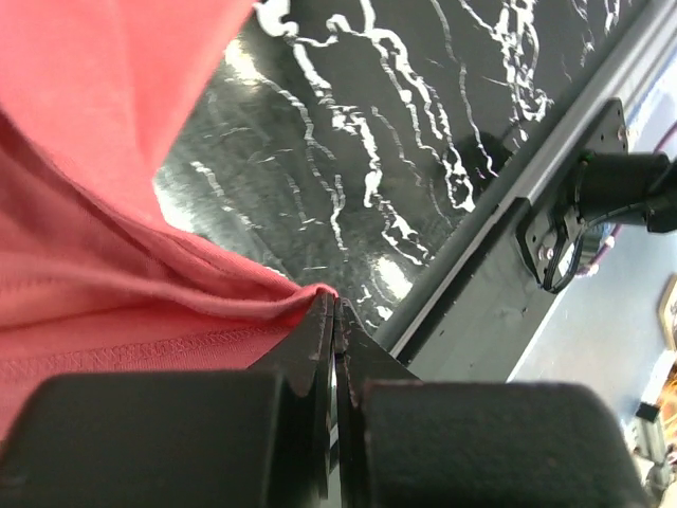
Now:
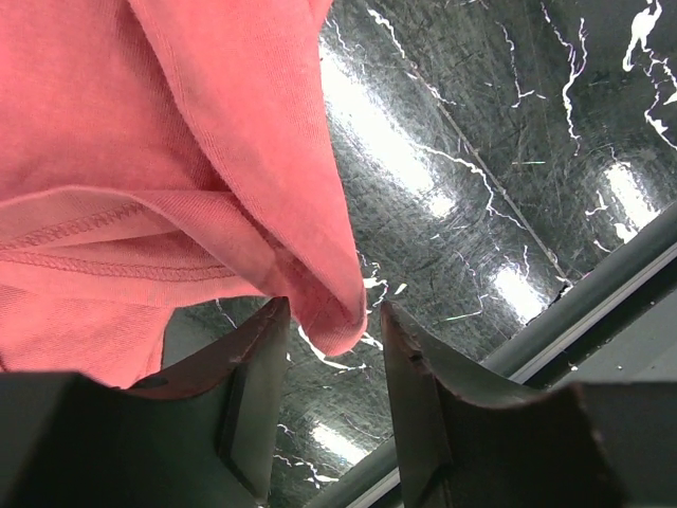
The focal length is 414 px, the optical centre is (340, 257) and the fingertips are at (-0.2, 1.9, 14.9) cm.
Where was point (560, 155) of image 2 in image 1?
[336, 261]
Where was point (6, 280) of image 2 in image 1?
out of view
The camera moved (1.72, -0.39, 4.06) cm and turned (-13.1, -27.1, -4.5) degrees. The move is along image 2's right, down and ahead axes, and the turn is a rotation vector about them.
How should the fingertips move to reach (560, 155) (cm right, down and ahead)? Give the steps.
Match in image 1: (336, 261)
Lens distortion: small, but the point shifts too little to triangulate reliably
Depth by eye ~ 16.8 cm
Right of the camera = (x - centre x) * depth / focal length = (560 - 340) * 16.8 / 414 = 8.9 cm
Down from the camera = (y - centre y) * depth / focal length = (155 - 257) * 16.8 / 414 = -4.1 cm
Offset = (right, down, depth) - fingertips = (8.9, -4.1, 16.8) - (-0.2, 1.9, 14.9) = (9.1, -6.0, 1.9) cm
Between the fingers? no
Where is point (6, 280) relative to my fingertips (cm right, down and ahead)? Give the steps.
Match in image 1: out of view, so can't triangulate
Depth by eye ~ 13.2 cm
Right of the camera ~ -10.8 cm
Down from the camera ~ 0.7 cm
Offset = (right, down, depth) - fingertips = (-10.8, 0.7, 13.2) - (-0.2, 1.9, 14.9) = (-10.6, -1.2, -1.7) cm
Between the fingers? no
